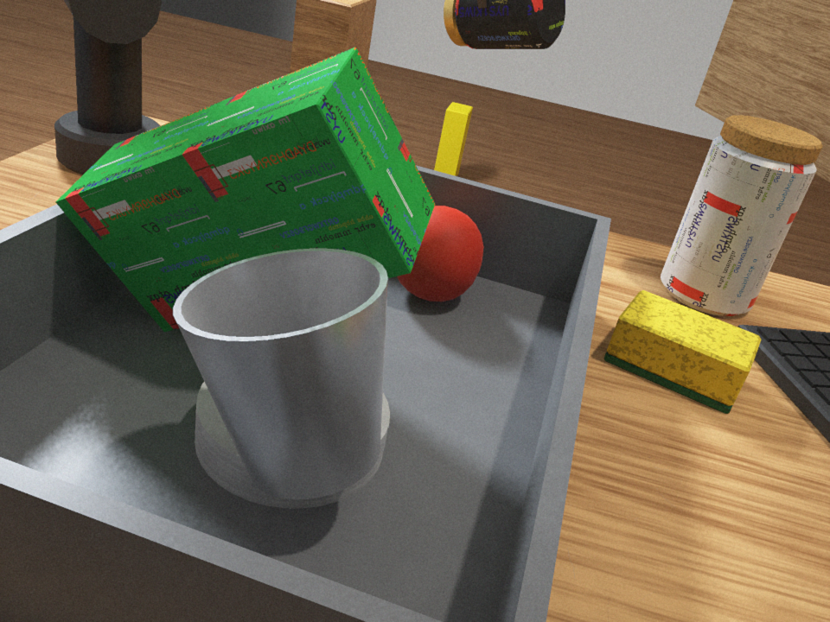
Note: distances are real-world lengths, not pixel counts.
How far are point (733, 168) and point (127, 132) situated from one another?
49.4 centimetres

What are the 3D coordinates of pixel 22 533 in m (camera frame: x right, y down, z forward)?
(-0.131, 0.074, 0.250)

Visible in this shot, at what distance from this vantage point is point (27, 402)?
1.247ft

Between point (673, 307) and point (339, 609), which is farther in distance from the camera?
point (673, 307)

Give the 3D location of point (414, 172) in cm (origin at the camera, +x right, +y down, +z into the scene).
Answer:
(0.0, -7.5, 40.7)

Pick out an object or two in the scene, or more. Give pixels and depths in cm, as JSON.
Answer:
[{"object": "cup", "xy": [297, 379], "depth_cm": 27.4}, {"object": "jar", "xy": [739, 214], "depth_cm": 57.3}]

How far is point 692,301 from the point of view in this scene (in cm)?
61.6

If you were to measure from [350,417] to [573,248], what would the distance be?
0.317 metres

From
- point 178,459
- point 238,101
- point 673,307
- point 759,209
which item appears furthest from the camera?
point 759,209

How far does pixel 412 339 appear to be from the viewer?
0.498 m

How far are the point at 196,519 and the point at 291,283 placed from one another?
11.4cm

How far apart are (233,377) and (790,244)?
351.6cm

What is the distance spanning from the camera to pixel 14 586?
10.45 inches

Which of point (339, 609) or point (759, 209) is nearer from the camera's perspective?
point (339, 609)

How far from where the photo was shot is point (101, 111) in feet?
2.040

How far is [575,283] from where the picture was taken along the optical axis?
1.888ft

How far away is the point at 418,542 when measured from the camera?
1.137 feet

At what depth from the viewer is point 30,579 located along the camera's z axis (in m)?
0.261
